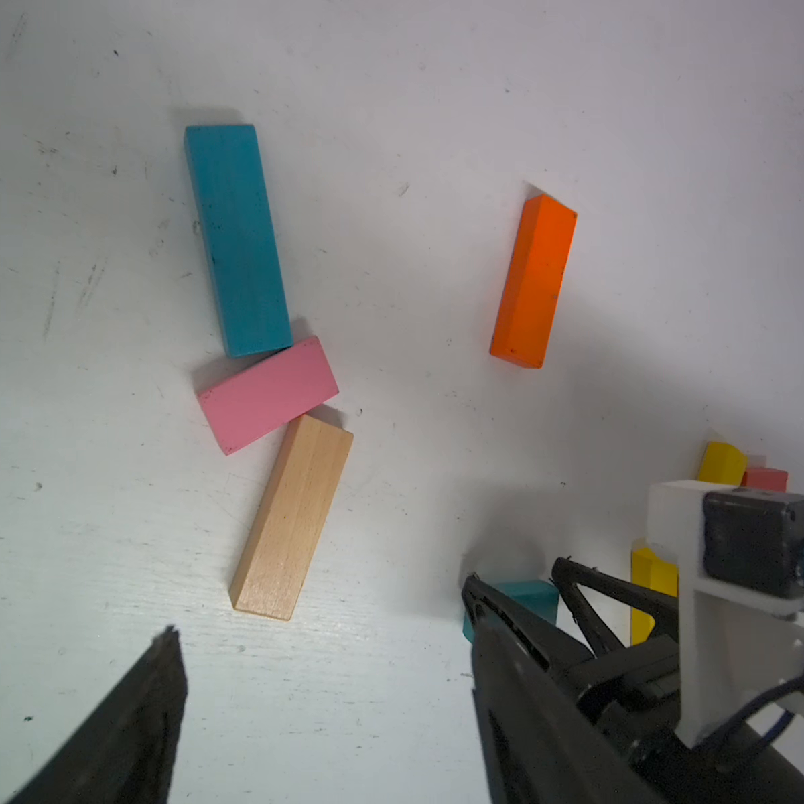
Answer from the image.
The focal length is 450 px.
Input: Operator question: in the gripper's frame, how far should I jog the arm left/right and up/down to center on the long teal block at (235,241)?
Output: left by 4.3 cm and up by 5.7 cm
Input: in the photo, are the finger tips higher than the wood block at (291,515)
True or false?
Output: false
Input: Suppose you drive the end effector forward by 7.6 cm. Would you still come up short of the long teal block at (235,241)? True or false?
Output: true
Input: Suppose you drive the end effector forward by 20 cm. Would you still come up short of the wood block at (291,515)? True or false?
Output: false
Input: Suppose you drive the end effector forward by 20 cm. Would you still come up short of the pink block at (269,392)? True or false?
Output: false
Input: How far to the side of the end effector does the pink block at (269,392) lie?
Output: left by 3.0 cm
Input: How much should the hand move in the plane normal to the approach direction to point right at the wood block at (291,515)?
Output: left by 2.1 cm and down by 5.2 cm
